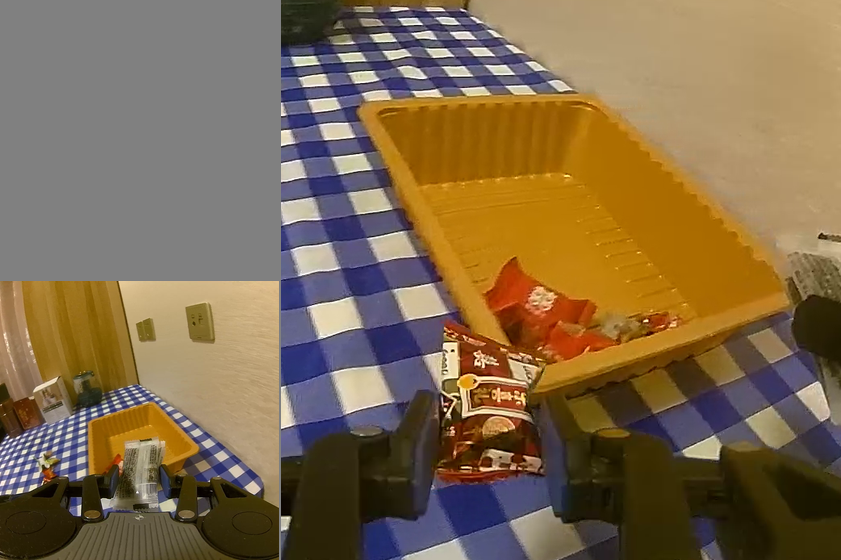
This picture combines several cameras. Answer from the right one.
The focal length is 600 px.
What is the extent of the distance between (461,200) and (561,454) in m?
0.368

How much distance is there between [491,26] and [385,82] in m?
0.254

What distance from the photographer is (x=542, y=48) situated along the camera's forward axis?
0.707 meters

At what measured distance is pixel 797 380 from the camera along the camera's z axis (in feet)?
1.288

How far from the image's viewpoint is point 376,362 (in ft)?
1.055

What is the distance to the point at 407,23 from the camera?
2.385ft

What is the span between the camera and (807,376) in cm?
39.9

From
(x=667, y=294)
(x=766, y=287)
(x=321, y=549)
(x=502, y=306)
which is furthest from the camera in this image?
(x=667, y=294)

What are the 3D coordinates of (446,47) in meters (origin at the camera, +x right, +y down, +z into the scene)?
(-0.135, -0.283, 0.685)

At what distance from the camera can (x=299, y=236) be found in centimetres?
38.4

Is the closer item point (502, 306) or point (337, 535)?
point (337, 535)

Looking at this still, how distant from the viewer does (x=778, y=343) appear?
418 millimetres

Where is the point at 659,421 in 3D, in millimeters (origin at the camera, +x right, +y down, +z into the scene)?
(58, 82, 340)

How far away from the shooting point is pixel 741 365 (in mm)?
392

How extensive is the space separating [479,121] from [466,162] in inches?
1.36

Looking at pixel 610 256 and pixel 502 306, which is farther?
pixel 610 256

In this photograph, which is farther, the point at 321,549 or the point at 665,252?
the point at 665,252

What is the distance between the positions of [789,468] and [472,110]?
407 mm

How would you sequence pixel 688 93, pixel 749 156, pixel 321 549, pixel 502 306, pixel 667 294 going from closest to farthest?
1. pixel 321 549
2. pixel 502 306
3. pixel 667 294
4. pixel 749 156
5. pixel 688 93

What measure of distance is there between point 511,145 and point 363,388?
0.823 feet

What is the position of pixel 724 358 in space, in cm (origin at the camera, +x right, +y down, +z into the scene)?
(11.0, 5.3, 39.3)

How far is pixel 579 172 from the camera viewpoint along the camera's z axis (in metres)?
0.512
